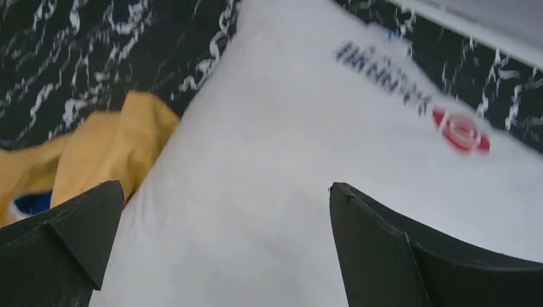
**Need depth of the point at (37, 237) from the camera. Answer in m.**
About 0.085m

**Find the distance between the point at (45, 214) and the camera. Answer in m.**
About 0.101m

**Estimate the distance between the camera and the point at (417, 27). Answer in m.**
About 0.489m

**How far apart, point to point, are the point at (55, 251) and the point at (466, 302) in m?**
About 0.092m

